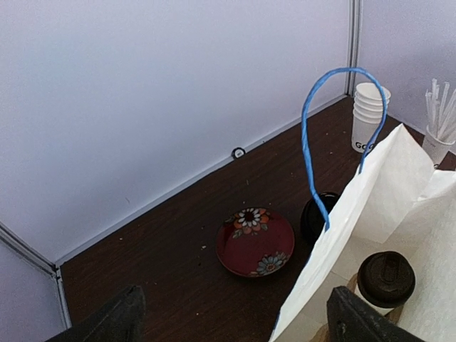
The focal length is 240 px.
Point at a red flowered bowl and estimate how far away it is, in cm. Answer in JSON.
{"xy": [255, 239], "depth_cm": 47.1}
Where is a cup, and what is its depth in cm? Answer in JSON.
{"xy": [365, 125], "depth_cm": 52.9}
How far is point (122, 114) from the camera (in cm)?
44.7
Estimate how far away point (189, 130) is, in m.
0.567
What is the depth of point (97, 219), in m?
0.537
